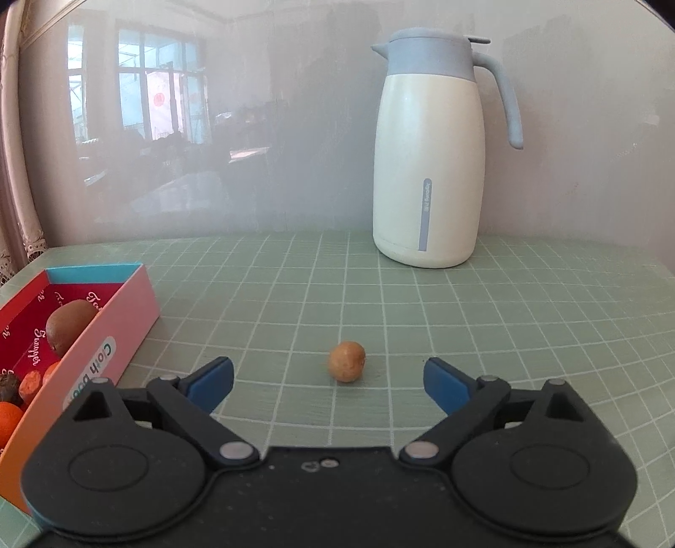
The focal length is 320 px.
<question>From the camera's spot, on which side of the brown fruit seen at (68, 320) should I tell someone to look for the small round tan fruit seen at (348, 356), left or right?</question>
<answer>right</answer>
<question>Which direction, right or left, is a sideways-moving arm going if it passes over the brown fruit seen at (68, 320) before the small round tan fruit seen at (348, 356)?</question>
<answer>right</answer>
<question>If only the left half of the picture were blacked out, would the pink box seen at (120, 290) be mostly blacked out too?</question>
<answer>yes</answer>
